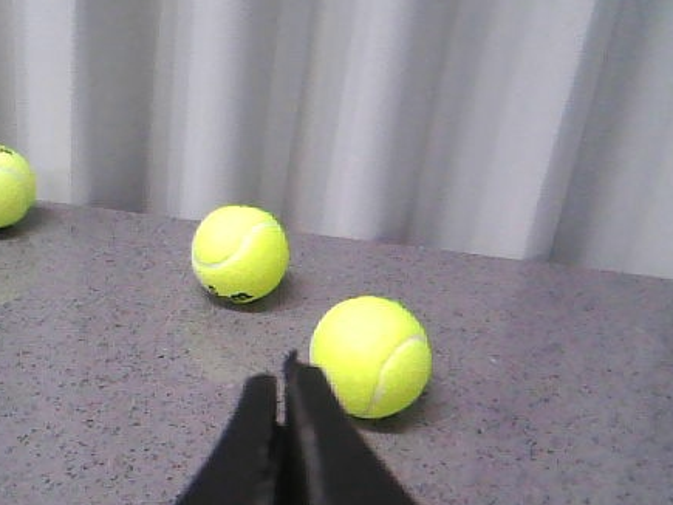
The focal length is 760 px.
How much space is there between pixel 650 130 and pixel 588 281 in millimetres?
139

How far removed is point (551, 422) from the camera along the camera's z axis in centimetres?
46.2

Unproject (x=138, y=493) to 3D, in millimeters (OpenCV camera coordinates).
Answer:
(-93, 112, 357)

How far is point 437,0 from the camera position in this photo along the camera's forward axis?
24.02 inches

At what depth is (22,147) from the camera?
64.5 cm

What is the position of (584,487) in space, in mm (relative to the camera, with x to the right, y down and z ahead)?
(127, 120, 415)

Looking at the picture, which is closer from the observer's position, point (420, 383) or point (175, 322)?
point (420, 383)

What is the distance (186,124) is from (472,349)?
30.3cm

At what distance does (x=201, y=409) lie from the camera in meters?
0.419

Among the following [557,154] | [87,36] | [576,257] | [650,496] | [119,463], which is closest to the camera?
[119,463]

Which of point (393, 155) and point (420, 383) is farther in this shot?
point (393, 155)

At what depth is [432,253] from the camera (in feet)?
2.160

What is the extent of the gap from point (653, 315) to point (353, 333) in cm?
30.8

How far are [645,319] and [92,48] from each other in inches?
18.79

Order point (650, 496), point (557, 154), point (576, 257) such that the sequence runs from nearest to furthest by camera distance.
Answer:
point (650, 496)
point (557, 154)
point (576, 257)

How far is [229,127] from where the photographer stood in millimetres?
629

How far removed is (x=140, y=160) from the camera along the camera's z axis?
0.674 metres

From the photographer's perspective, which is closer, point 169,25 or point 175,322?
point 175,322

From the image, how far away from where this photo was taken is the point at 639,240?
70.5 cm

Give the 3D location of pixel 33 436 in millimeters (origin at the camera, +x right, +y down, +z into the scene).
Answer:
(-153, 92, 379)

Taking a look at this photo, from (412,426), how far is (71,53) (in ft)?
1.268

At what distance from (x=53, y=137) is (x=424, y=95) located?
316 millimetres

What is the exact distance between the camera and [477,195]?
2.253ft
